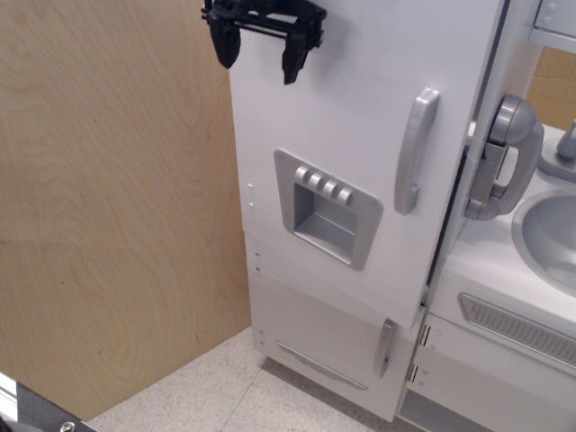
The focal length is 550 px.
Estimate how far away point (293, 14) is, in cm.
41.7
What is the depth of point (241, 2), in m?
0.420
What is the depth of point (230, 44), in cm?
46.5
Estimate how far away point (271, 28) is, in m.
0.437
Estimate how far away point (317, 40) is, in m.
0.433
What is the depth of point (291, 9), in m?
0.420
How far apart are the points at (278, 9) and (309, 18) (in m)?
0.025
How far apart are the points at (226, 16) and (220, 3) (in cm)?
1.1
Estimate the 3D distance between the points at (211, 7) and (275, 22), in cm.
5.5
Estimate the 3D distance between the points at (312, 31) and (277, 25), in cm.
2.9
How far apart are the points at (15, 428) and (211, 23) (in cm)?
32.1
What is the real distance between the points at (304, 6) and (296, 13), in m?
0.011
